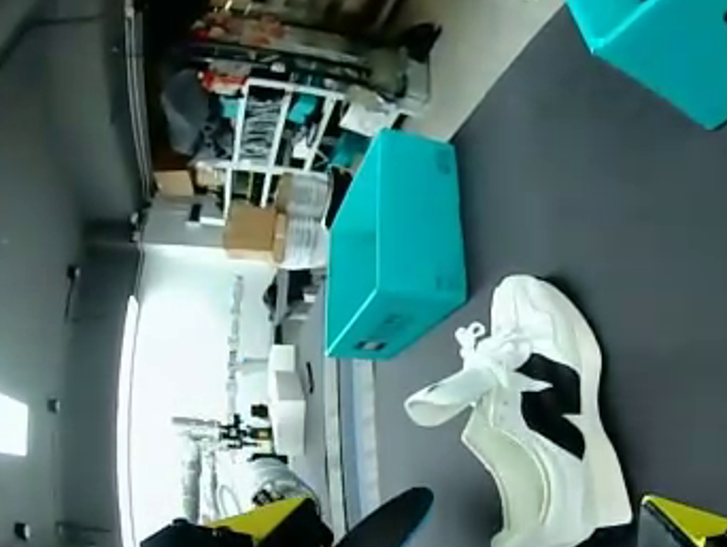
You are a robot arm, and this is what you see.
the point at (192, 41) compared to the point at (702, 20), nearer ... point at (702, 20)
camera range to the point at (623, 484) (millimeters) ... 304
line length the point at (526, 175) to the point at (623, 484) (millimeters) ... 387
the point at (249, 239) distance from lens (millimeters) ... 2988
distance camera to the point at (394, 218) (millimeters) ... 658
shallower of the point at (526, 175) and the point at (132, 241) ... point at (526, 175)
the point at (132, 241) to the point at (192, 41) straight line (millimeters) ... 2777
